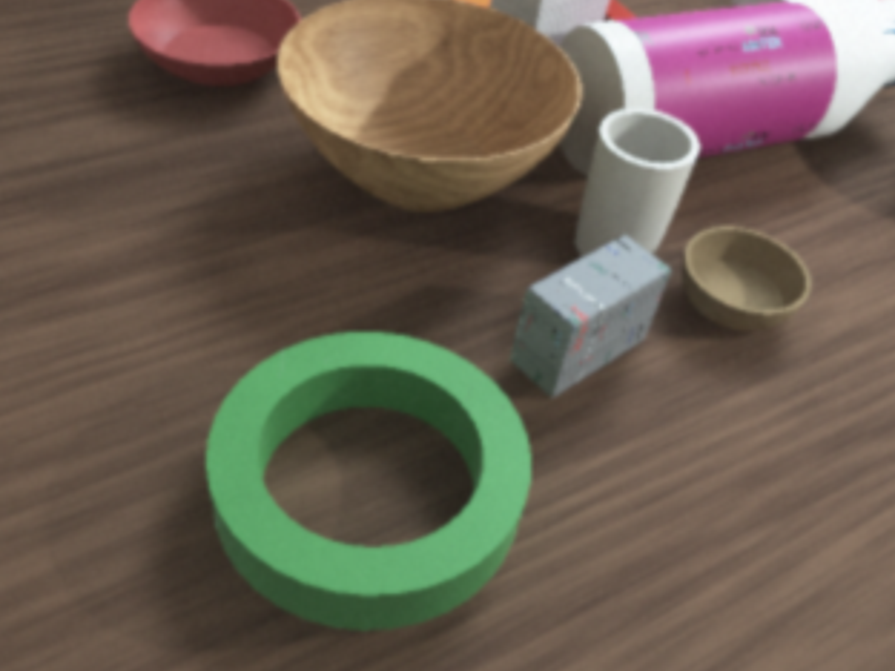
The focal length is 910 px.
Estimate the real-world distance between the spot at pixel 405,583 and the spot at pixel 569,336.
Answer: ~114 millimeters.
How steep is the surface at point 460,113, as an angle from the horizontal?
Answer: ~46°.
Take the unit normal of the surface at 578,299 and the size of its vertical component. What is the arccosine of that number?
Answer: ~0°.
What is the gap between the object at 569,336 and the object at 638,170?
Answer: ~22 millimeters.
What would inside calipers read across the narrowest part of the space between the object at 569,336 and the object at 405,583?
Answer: ~30 millimeters.
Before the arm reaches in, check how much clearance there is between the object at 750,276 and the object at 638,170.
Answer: ~12 millimeters.
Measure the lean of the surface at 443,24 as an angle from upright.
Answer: ~22°.
